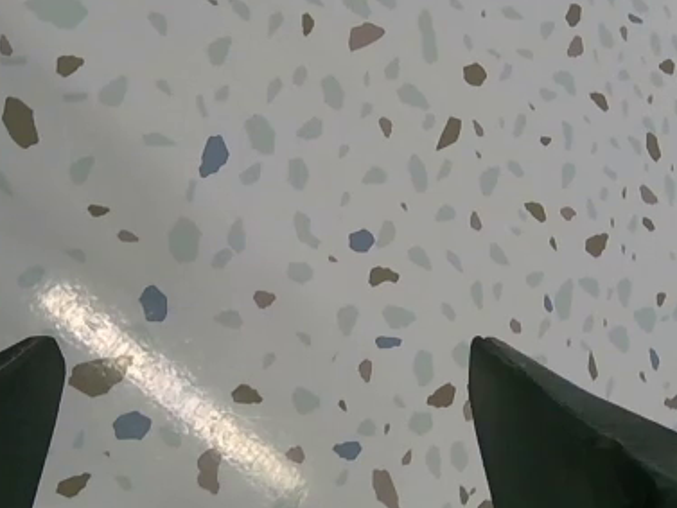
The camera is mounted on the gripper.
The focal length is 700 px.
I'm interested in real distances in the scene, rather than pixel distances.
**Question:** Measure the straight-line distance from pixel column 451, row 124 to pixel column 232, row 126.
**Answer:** 0.139m.

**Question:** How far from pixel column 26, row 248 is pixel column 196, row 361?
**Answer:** 0.086m.

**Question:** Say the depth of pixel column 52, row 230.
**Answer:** 0.276m.

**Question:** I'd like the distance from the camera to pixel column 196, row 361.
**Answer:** 0.304m.

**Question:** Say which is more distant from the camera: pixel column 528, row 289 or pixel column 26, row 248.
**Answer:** Pixel column 528, row 289.

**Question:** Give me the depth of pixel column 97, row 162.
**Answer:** 0.289m.

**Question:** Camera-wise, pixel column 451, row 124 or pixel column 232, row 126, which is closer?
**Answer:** Pixel column 232, row 126.

